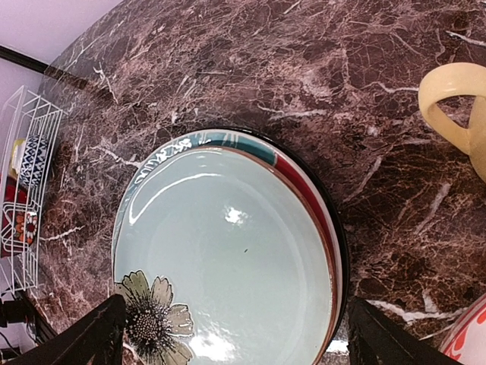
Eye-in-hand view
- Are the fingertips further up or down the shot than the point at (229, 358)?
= up
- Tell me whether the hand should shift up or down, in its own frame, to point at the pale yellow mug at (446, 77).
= up
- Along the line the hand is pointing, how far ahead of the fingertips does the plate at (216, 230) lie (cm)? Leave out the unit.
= 9
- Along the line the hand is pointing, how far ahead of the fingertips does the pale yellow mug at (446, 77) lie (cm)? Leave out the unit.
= 2
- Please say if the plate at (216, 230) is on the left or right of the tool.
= left
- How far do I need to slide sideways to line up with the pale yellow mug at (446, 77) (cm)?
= right 8
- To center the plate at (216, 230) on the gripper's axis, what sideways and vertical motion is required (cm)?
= left 1; down 2
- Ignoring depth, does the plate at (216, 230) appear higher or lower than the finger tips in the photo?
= higher
